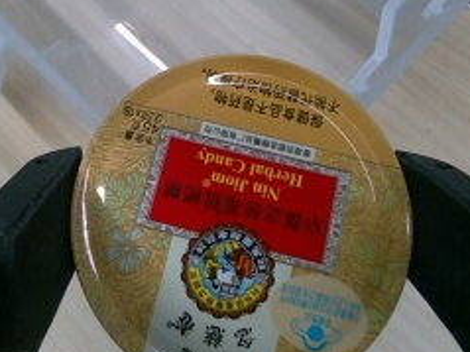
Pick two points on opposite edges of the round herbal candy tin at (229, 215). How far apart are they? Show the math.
Actual size: about 5.9 cm
Endpoints: (73, 215), (408, 215)
Size in pixels = 408 - 73 = 335 px
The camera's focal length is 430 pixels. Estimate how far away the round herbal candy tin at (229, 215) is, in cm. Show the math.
Distance from the camera = focal length * actual size / size in pixels = 430 * 5.9 / 335 = 7.6 cm
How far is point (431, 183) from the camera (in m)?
0.078
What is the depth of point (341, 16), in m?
0.297
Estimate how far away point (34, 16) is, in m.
0.289
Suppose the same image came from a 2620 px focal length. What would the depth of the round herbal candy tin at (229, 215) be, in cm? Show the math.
Distance from the camera = focal length * actual size / size in pixels = 2620 * 5.9 / 335 = 46.1 cm
